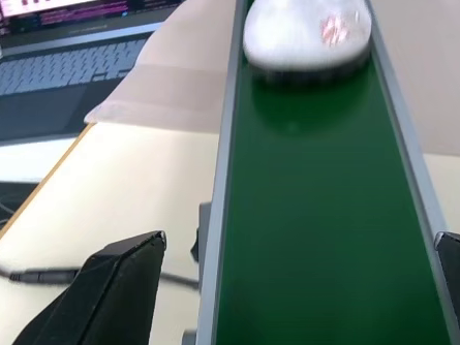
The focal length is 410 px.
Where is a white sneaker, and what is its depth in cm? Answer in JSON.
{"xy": [308, 24], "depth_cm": 18.9}
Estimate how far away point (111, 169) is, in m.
0.32
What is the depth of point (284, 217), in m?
0.15
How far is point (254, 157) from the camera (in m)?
0.17
